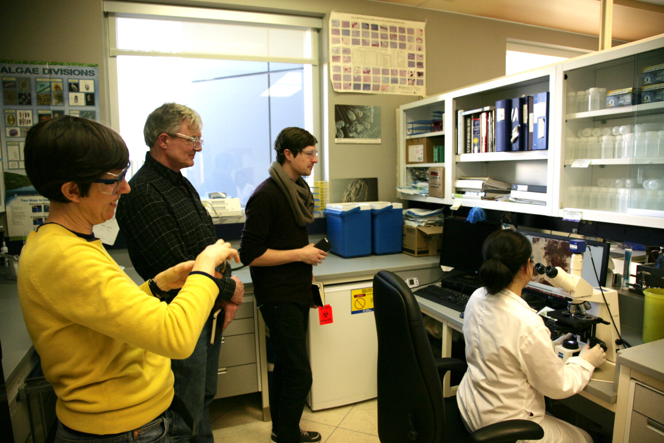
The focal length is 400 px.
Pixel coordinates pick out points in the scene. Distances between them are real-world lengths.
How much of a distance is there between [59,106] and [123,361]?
7.41 ft

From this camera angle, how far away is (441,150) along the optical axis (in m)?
2.88

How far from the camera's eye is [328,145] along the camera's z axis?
3062mm

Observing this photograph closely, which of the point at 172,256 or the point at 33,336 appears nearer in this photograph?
the point at 33,336

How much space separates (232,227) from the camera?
2.82 meters

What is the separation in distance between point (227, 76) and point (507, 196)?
210cm

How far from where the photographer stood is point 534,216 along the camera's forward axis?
92.6 inches

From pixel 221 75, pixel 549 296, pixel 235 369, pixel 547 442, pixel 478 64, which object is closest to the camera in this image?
pixel 547 442

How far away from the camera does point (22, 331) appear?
1.50 metres

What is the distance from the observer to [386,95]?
3182mm

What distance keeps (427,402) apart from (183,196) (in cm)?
114

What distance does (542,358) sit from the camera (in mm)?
1262

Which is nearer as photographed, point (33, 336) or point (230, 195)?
point (33, 336)

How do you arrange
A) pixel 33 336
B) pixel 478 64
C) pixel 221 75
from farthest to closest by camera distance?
pixel 478 64 > pixel 221 75 > pixel 33 336

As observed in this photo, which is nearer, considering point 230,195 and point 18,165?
point 18,165

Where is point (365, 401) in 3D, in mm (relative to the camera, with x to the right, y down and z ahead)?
(215, 1152, 2578)

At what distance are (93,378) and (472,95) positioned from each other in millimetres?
2478

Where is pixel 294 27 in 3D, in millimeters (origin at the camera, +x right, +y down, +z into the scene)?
(-283, -1470, 3041)

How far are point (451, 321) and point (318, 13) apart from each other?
7.76ft

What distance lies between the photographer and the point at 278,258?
73.9 inches

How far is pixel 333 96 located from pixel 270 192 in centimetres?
144

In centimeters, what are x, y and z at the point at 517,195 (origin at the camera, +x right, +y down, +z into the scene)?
(101, -14, 220)

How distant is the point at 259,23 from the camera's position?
9.62 feet
